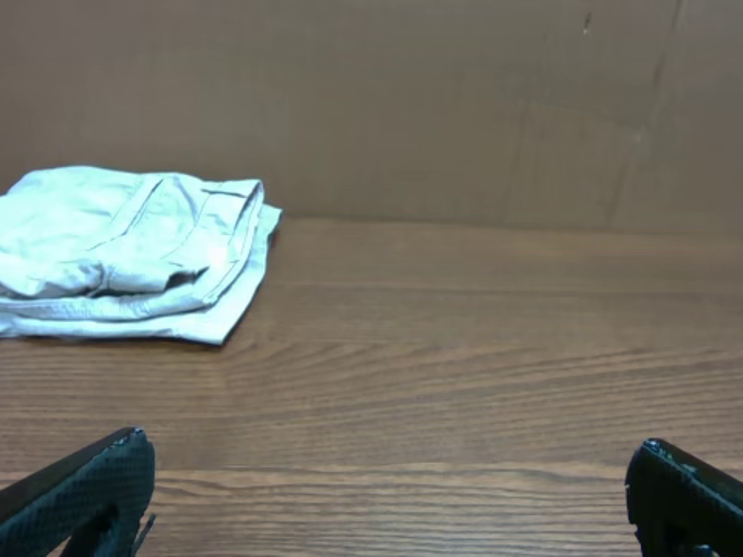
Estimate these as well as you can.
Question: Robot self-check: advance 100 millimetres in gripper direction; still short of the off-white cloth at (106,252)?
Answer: yes

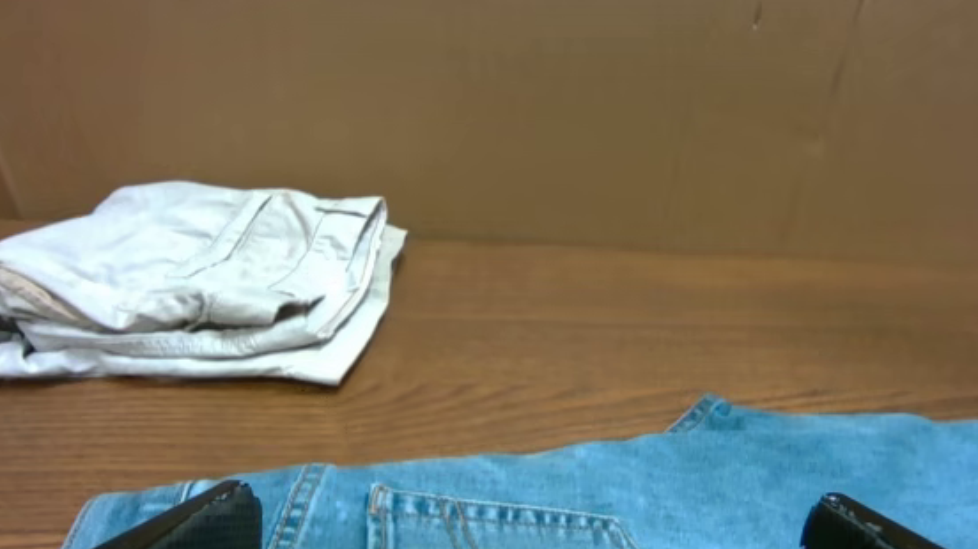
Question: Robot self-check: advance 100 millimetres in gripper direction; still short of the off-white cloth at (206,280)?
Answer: yes

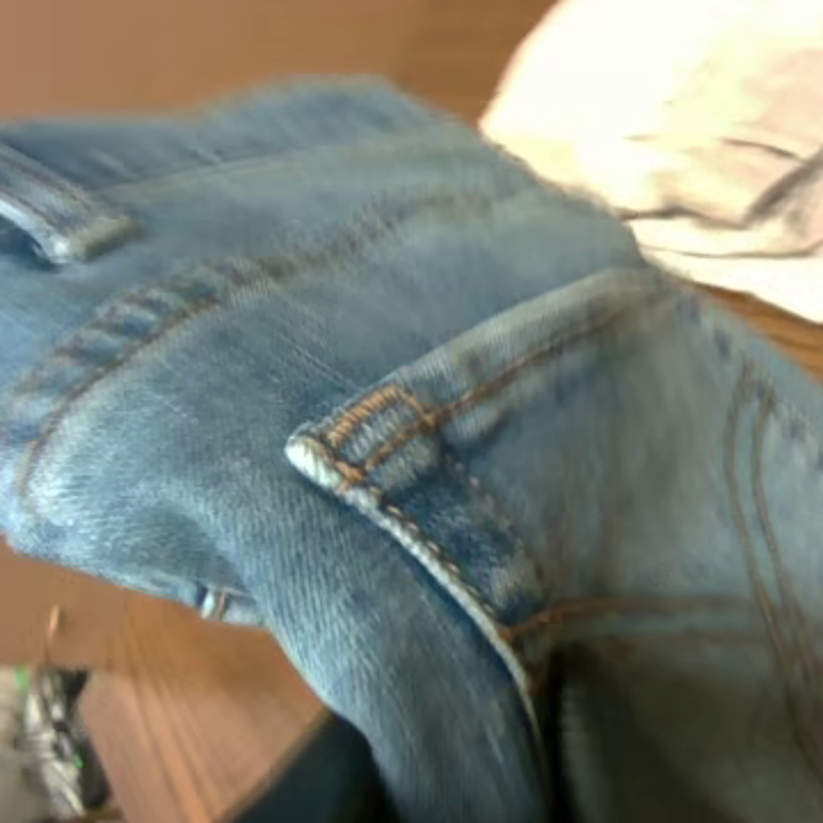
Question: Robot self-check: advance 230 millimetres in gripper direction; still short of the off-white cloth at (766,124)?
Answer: yes

